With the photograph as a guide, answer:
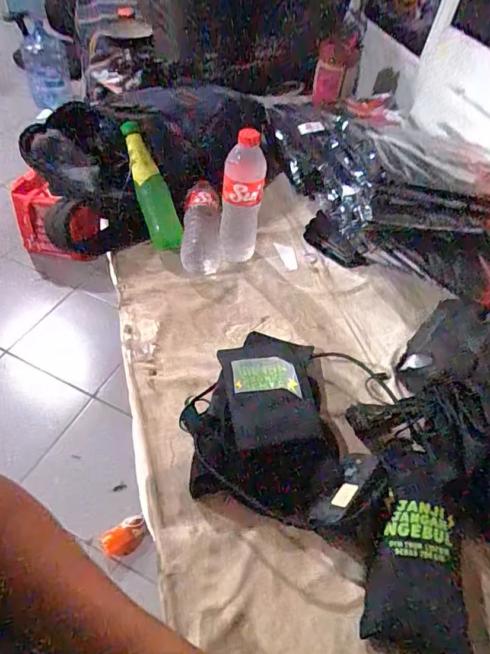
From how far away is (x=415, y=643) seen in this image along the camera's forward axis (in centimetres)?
42.0

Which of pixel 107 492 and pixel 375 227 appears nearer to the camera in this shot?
pixel 375 227

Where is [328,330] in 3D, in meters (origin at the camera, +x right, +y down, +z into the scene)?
(0.132, 0.005, 0.698)

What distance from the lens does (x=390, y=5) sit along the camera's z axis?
108.2cm

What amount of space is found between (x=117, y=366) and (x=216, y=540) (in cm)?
122.1

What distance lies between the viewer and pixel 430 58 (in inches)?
37.53

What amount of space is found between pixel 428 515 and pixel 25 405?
147.8 centimetres

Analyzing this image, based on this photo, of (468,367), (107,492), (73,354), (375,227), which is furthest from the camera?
(73,354)

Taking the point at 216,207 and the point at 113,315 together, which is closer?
the point at 216,207

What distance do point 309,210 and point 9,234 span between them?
1.58 m

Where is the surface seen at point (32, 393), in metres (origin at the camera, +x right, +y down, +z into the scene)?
(-0.767, 0.239, 1.609)

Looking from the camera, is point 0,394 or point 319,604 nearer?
point 319,604

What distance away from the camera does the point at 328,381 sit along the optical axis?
2.068 feet

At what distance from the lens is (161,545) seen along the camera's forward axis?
46.5 cm

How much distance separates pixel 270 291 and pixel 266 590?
1.457 ft

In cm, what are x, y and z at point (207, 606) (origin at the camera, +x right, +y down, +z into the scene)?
(-3.7, 27.3, 43.5)

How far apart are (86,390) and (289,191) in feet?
3.48

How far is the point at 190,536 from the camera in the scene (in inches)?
18.74

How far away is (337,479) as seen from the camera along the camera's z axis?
516mm

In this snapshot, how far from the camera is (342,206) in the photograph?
80.2 centimetres

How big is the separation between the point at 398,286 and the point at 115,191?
51.0cm

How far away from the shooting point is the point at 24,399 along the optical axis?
1.59 metres

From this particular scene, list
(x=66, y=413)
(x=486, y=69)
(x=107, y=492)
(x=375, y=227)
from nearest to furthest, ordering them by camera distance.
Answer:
(x=375, y=227)
(x=486, y=69)
(x=107, y=492)
(x=66, y=413)
